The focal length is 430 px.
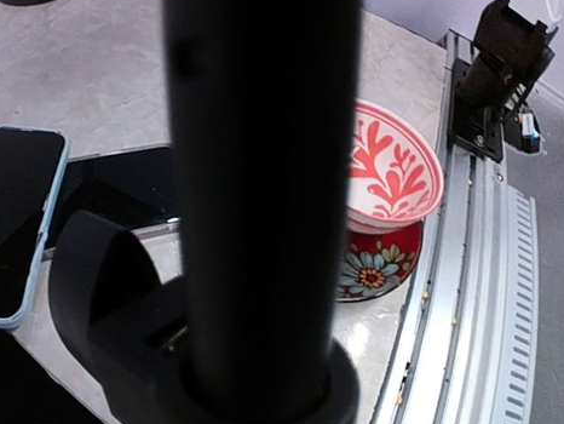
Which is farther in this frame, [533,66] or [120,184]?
[533,66]

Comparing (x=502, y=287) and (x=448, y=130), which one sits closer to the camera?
(x=502, y=287)

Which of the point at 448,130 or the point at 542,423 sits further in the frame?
the point at 448,130

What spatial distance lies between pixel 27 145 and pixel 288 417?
0.292 m

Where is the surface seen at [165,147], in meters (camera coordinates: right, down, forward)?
(-0.090, -0.050, 0.321)

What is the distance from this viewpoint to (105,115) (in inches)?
13.20

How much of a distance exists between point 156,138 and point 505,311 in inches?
12.62

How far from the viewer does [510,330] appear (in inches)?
12.04

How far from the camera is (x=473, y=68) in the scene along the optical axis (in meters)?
0.450

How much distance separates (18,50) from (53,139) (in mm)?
179

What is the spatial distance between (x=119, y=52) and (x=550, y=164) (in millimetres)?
522

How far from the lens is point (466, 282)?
0.323 meters

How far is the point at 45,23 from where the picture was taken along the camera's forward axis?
0.396 m

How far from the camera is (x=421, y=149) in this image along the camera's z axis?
310 mm

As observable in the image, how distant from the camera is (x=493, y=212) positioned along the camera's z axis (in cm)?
38.3

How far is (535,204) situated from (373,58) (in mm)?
257

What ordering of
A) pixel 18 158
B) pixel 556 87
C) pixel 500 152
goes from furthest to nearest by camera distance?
1. pixel 556 87
2. pixel 500 152
3. pixel 18 158

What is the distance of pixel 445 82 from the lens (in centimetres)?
51.3

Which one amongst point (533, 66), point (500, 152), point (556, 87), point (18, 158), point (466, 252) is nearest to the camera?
point (18, 158)

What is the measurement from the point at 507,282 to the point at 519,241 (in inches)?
2.29

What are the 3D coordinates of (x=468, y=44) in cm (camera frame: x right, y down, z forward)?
(31.3, -27.5, 62.7)

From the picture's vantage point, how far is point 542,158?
1.552 ft

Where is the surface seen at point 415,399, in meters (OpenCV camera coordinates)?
(0.090, 0.122, 0.255)
